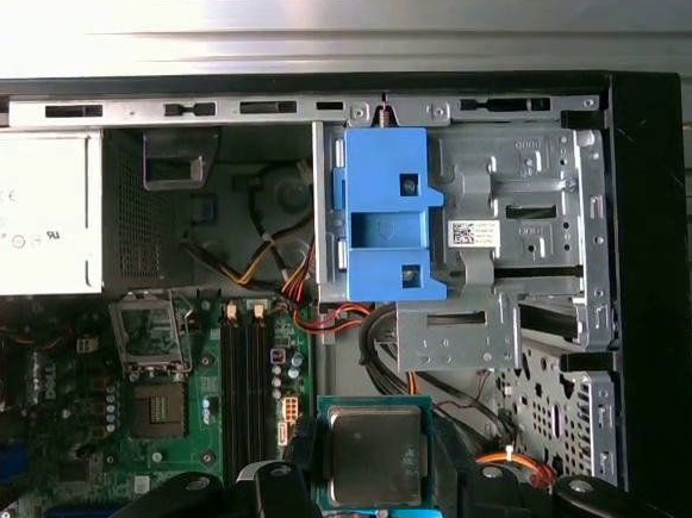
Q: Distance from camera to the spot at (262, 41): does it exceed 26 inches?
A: No
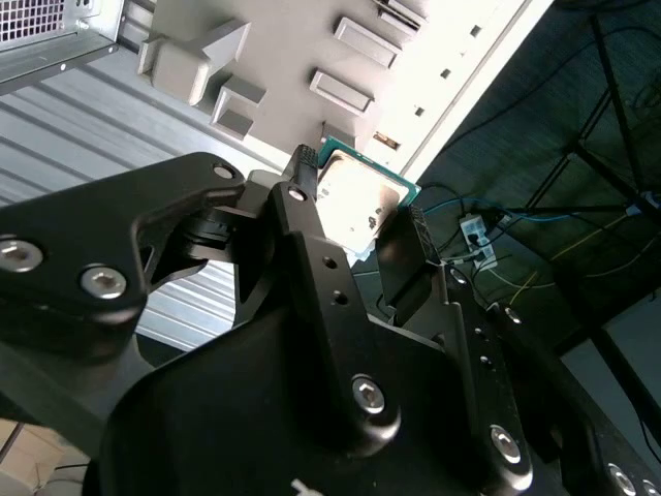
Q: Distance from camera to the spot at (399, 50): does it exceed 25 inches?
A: No
